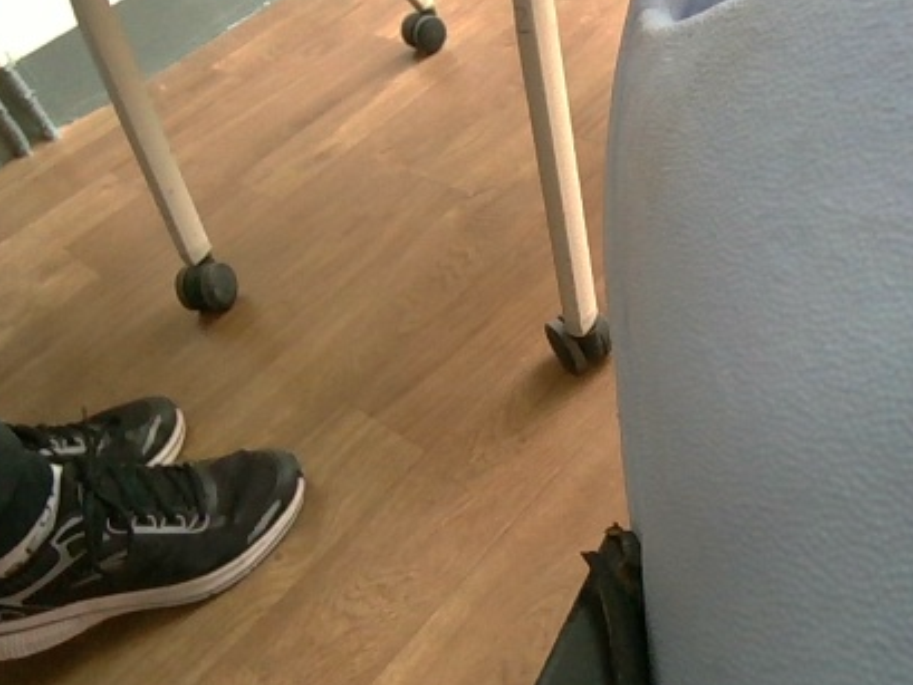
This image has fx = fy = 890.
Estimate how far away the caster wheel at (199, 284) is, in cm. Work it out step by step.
Real size ~ 5.6 cm
Opposite edges: (177, 284), (237, 284)
Size in the image = 237 - 177 = 60 px
Distance from the camera = focal length * real size / size in the image = 890 * 5.6 / 60 = 83.1 cm
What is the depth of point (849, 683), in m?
0.064
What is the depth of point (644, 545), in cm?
7.8
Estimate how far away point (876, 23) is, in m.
0.064
